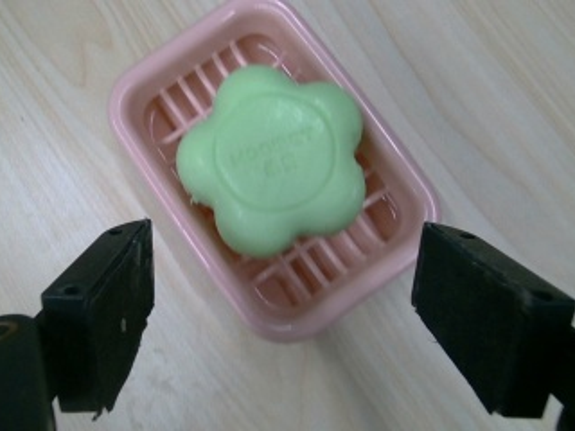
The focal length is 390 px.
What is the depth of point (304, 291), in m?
0.151
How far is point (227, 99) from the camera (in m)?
0.128
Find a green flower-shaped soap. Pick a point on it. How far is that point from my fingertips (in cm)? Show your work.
Where the fingertips would meet: at (276, 238), depth ≈ 11.2 cm
Green flower-shaped soap: at (268, 167), depth ≈ 12.4 cm
Forward = object depth - fingertip depth = 12.4 - 11.2 = 1.2 cm
Right of the fingertips ≈ -0.2 cm
Down from the fingertips ≈ -2.1 cm
Straight-line distance = √(forward² + right² + down²) = √(1.2² + (-0.2)² + (-2.1)²) = 2.4 cm
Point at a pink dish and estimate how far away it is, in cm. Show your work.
Pixel: (291, 291)
Edges: (179, 34), (366, 295)
Apparent size = √((366 - 179)² + (295 - 34)²) = 321 px
Actual size ≈ 12.0 cm
Distance = focal length × actual size / apparent size = 390 × 12.0 / 321 = 14.6 cm
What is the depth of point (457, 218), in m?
0.169
